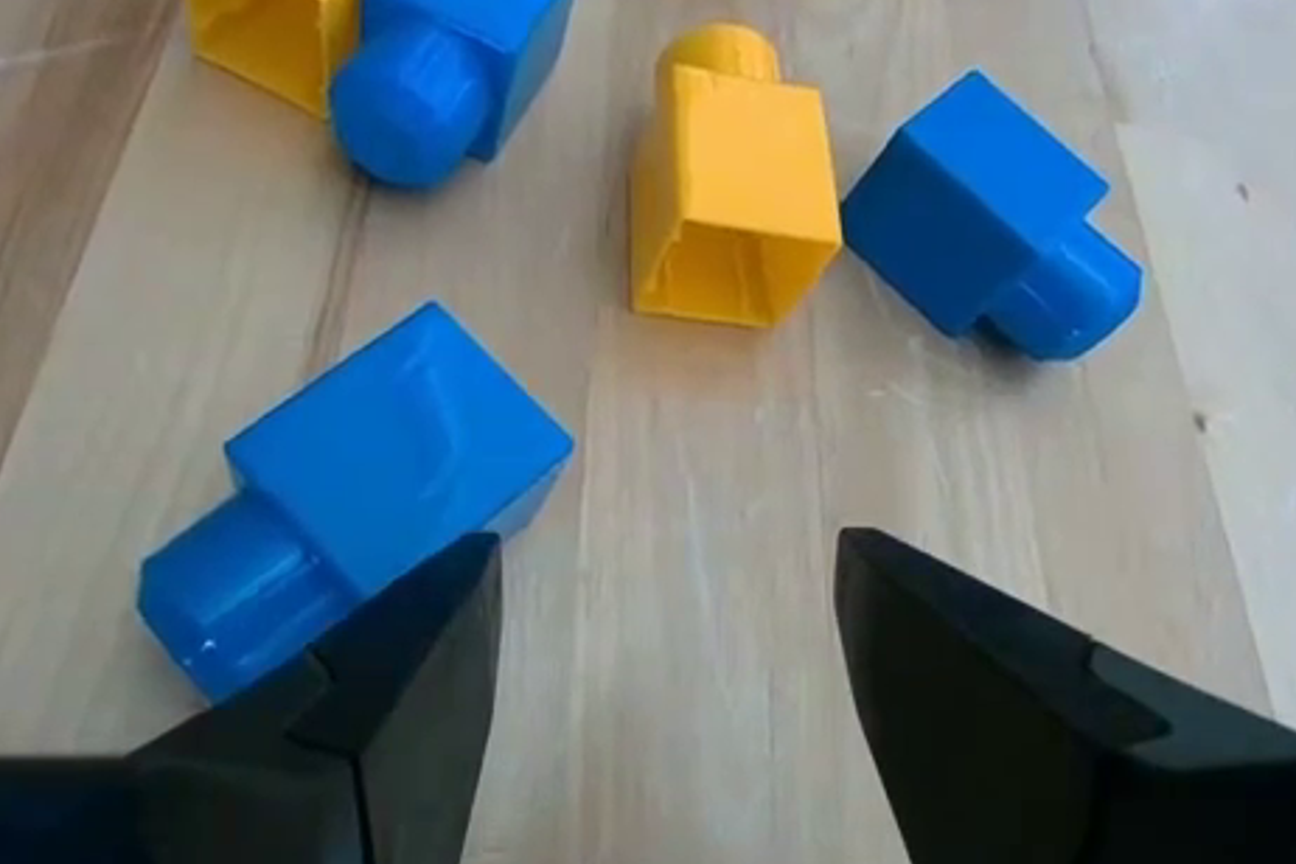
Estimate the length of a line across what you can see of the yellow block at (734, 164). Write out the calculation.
Real span ≈ 6.0 cm
Endpoints: (734, 23), (734, 323)
Apparent span = 323 − 23 = 300 px
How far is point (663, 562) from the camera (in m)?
0.16
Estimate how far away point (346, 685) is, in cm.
6.9
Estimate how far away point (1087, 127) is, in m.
0.24
